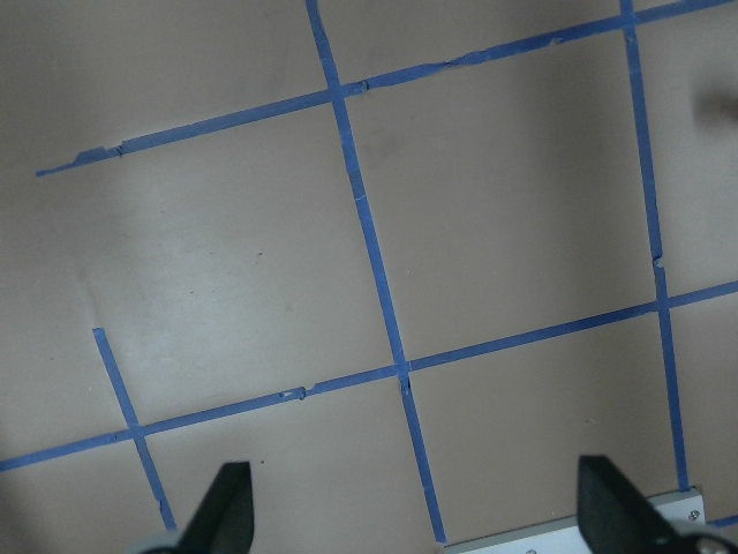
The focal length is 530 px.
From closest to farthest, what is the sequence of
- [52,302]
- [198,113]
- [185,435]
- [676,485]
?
1. [198,113]
2. [52,302]
3. [185,435]
4. [676,485]

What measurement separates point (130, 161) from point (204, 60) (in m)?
0.099

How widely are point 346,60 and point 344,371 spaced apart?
260 millimetres

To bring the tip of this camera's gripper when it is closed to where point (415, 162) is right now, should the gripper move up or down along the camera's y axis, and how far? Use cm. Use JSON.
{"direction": "up", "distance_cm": 15.1}

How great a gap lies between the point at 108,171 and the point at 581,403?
457mm

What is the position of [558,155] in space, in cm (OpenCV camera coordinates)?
(15.1, -9.8, 44.0)

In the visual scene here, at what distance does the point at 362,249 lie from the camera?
451mm

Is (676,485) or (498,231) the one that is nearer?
(498,231)

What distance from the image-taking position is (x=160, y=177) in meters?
0.431

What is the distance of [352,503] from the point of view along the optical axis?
0.505 metres

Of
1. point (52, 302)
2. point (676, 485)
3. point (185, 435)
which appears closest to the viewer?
point (52, 302)

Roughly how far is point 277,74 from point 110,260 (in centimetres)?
20.6

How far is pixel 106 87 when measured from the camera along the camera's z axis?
1.361 feet

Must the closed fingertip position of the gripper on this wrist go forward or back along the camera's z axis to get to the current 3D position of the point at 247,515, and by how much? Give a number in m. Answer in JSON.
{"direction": "back", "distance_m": 0.020}

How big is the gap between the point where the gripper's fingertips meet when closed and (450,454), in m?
0.359

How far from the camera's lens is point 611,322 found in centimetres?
47.5

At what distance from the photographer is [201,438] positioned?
484mm

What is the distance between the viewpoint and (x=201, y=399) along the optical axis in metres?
0.475

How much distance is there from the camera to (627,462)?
507 mm

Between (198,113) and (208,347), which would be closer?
(198,113)

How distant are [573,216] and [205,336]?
1.088 ft

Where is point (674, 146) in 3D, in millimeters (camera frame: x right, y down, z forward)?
(248, -106, 442)

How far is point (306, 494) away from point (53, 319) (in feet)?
0.896

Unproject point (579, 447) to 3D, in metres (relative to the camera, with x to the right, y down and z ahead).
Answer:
(0.192, 0.163, 0.501)

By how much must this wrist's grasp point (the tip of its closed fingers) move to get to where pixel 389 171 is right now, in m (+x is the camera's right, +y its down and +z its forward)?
(0.000, -0.144, 0.278)

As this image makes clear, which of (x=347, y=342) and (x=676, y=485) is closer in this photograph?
(x=347, y=342)

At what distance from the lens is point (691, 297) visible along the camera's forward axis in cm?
47.2
